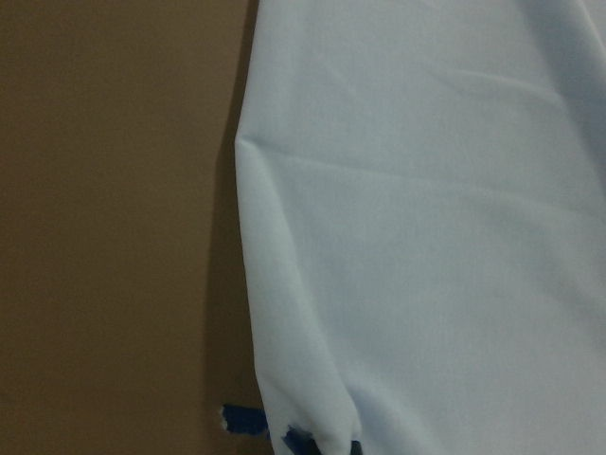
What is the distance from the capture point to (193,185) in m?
0.174

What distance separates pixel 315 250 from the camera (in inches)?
7.37

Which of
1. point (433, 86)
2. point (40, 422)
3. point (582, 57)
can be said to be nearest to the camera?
point (40, 422)

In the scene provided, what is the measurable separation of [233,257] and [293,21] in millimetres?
104

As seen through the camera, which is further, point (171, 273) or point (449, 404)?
point (449, 404)

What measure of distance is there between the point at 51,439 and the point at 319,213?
0.130 m

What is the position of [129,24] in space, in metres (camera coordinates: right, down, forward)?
(-0.067, -0.080, 0.170)

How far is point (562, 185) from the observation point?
22.9cm

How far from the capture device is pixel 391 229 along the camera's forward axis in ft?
0.649

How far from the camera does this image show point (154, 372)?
165 millimetres

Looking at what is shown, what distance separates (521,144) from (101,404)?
22.1cm

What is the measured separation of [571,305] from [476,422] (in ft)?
0.260

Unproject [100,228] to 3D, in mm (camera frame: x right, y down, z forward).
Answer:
(-75, 0, 163)

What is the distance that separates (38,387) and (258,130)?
0.125 m

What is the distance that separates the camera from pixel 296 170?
0.613ft

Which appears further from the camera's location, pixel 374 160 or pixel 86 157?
pixel 374 160

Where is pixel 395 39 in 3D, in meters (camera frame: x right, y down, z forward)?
(0.042, -0.088, 0.203)

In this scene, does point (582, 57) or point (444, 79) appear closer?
point (444, 79)

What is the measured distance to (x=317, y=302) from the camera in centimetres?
18.5

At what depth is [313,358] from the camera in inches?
6.69

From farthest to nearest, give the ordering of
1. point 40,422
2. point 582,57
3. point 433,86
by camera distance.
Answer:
point 582,57 > point 433,86 > point 40,422

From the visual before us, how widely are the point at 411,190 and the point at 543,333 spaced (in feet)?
0.331

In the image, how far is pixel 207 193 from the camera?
0.575 feet
